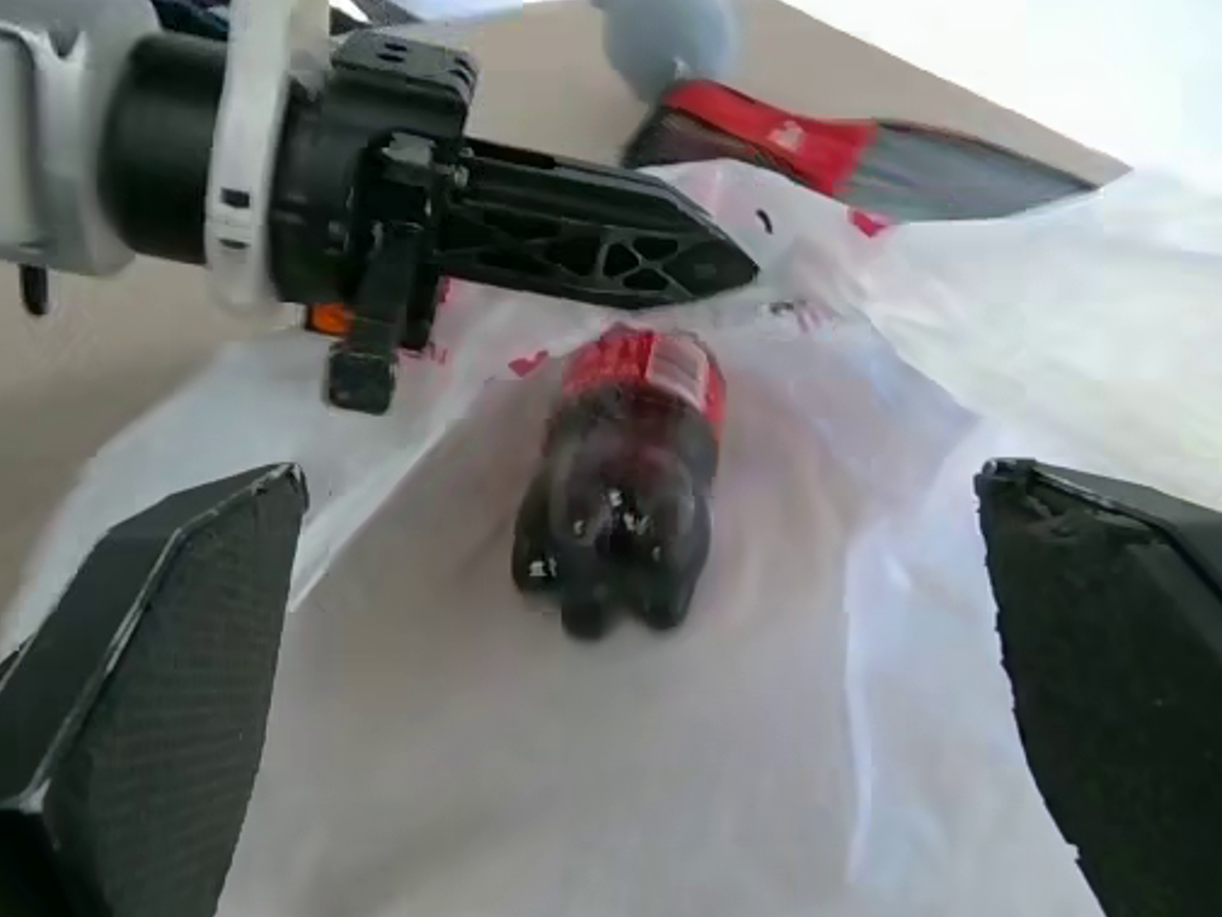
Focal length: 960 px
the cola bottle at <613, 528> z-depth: 10 inches
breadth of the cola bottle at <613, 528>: 2 inches
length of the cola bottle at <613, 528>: 4 inches
